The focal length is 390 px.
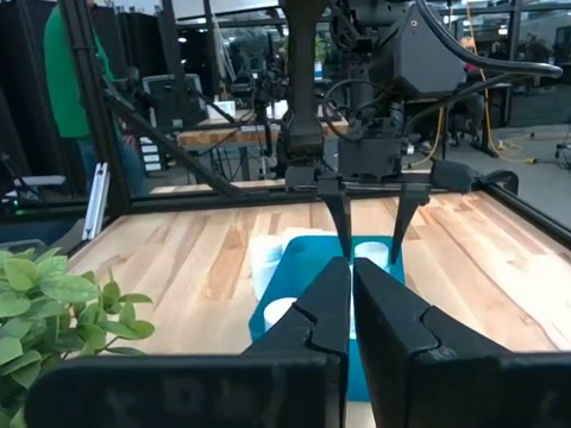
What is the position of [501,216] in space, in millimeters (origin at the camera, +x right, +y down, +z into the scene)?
(365, 5, 617)

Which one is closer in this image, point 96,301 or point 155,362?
point 155,362

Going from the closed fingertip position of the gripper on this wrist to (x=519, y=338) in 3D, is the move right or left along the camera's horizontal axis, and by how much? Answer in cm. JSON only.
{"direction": "right", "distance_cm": 20.4}

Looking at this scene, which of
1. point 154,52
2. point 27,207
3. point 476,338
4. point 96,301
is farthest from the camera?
point 154,52

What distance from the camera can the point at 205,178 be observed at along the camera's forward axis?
77.1cm

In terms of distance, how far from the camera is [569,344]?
1.095 feet

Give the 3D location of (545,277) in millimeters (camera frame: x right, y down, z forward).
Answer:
(317, 78, 440)

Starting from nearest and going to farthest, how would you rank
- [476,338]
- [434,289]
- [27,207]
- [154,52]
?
[476,338]
[434,289]
[27,207]
[154,52]

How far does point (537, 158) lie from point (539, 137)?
92.2 cm

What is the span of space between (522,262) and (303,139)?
392 mm

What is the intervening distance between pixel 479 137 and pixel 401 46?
4749 mm

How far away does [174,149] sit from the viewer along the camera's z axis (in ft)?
2.468

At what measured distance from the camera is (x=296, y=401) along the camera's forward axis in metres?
0.034

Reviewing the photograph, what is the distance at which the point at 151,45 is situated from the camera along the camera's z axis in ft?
11.308

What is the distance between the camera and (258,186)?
0.860m

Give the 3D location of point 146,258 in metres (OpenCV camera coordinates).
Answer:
(-0.206, 0.067, 0.601)

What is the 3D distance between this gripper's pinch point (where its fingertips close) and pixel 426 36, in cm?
28.5

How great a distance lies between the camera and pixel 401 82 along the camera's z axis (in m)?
0.313

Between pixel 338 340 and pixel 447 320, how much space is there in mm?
21

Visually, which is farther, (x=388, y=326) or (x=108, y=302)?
(x=108, y=302)

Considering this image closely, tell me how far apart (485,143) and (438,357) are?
4.862 m

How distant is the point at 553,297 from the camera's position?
402 mm

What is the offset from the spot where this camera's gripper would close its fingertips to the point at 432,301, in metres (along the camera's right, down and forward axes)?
(0.146, 0.081, 0.315)

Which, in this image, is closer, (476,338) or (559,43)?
(476,338)

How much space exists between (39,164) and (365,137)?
4.126m

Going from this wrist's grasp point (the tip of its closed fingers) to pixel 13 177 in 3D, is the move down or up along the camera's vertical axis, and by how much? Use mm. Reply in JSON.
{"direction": "up", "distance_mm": 90}

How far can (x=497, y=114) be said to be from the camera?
4.645 m
